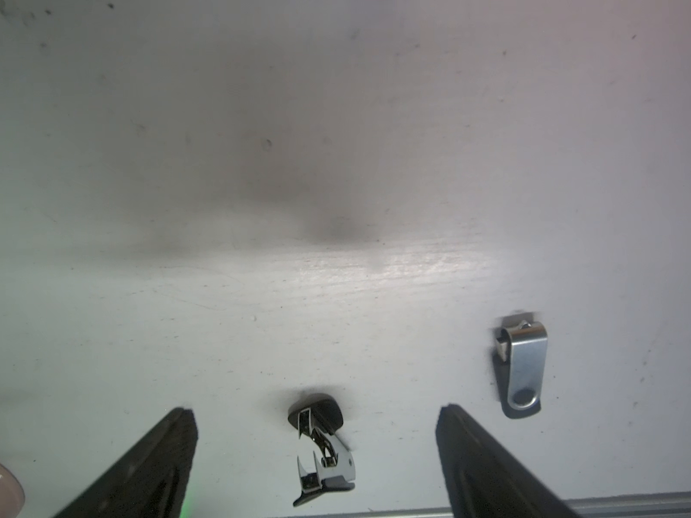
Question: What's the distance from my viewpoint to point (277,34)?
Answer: It's 9.4cm away.

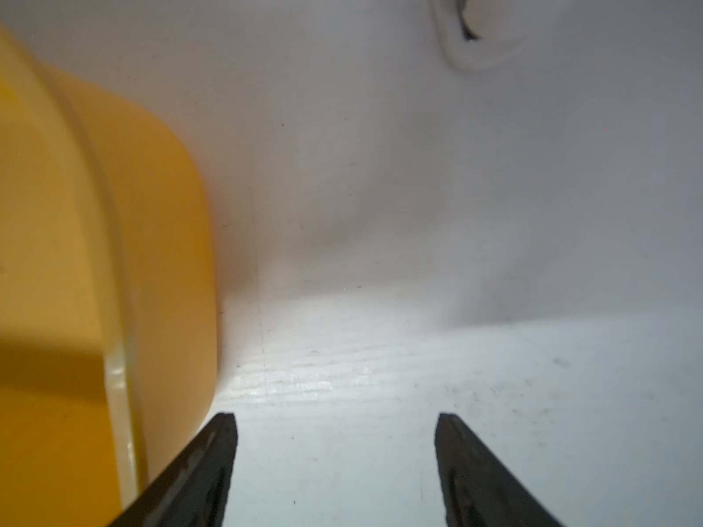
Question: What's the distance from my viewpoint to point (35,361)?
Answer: It's 13.8cm away.

